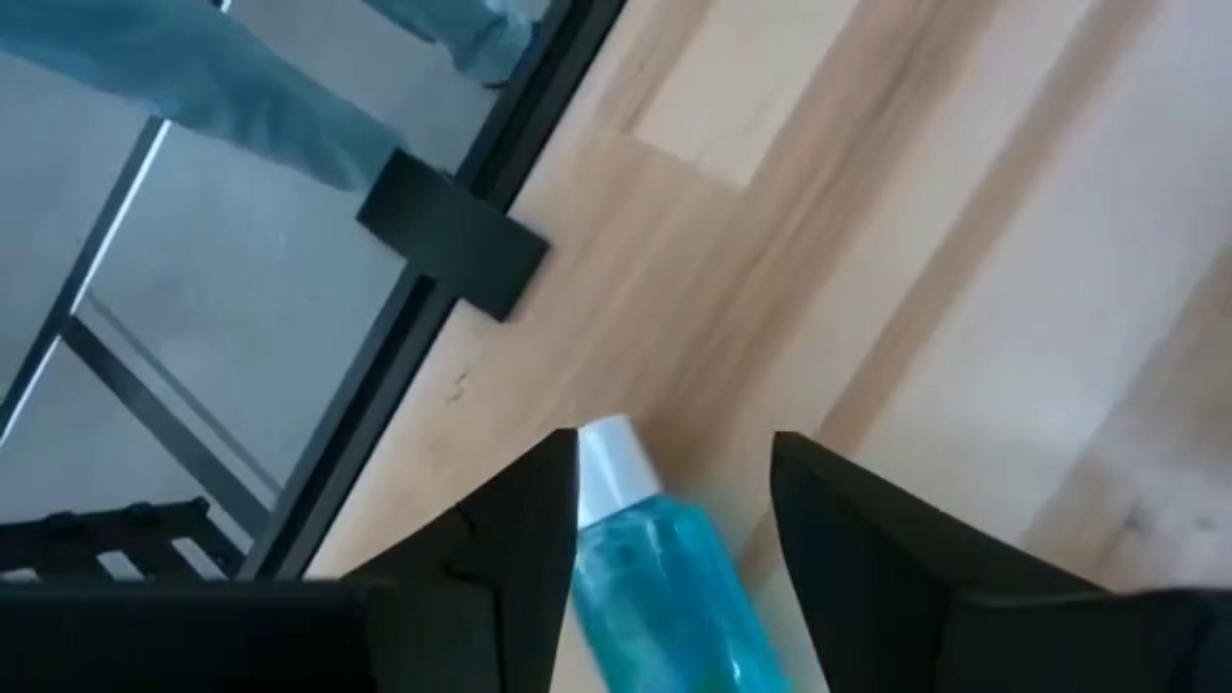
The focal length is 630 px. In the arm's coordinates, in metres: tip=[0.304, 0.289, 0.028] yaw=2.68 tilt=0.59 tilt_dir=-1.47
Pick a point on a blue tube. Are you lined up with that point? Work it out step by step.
Blue tube: at (655, 578)
Spot straight below the gripper: (717, 448)
Gap right in the image ≈ -0.009 m
Gap up in the image ≈ -0.025 m
Image right, in the arm's axes = (cos(yaw), sin(yaw)) = (cos(2.68), sin(2.68)) = (-0.895, 0.445)
Image up, in the arm's axes = (-sin(yaw), cos(yaw)) = (-0.445, -0.895)
Move = gap right × image right + gap up × image up = -0.009 × (-0.895, 0.445) + (-0.025) × (-0.445, -0.895) = (0.019, 0.018) m
New position = tip + move = (0.304, 0.289) + (0.019, 0.018) = (0.323, 0.307) m
Distance to move = √(0.019² + 0.018²) = 0.026 m
Lined up (within 0.02 m)? 0.026 ≥ 0.02, so no
